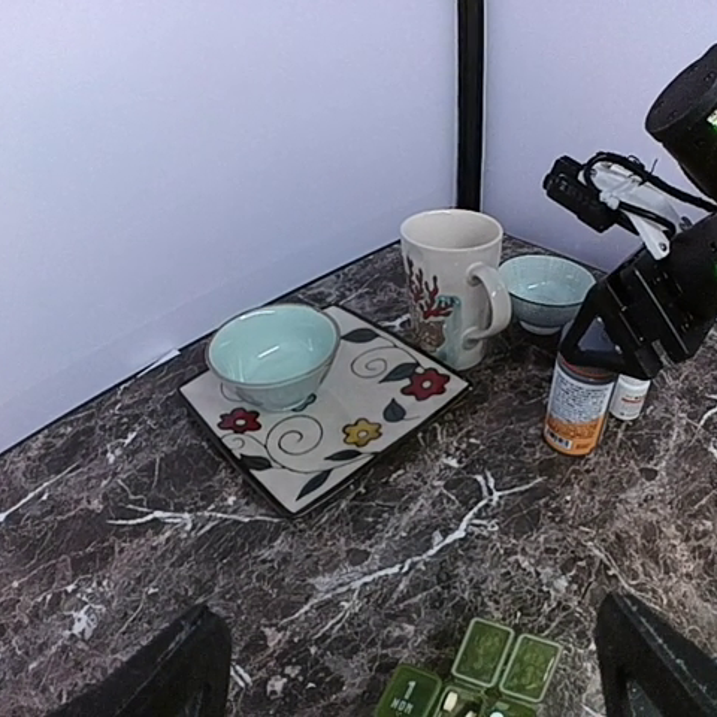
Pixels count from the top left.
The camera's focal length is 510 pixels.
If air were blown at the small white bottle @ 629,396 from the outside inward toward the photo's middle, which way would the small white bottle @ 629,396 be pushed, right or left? Left
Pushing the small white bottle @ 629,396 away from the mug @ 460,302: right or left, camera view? Right
